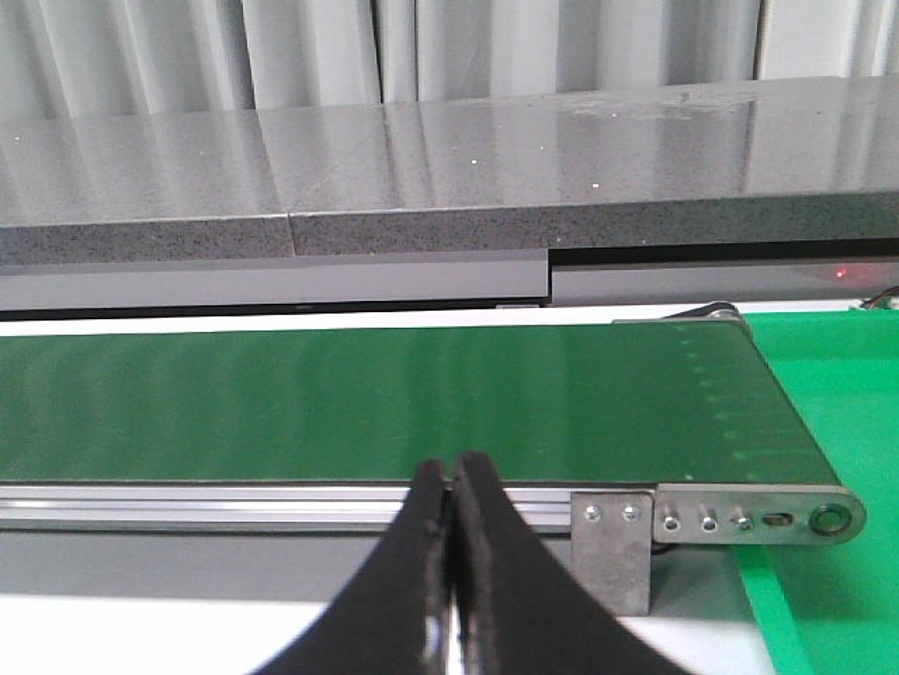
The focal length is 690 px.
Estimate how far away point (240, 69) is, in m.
1.198
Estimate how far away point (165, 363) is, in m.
0.415
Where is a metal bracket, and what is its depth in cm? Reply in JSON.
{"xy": [610, 521], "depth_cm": 29.1}
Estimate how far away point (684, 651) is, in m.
0.297
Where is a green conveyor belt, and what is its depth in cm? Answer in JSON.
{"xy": [835, 362], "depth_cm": 48.4}
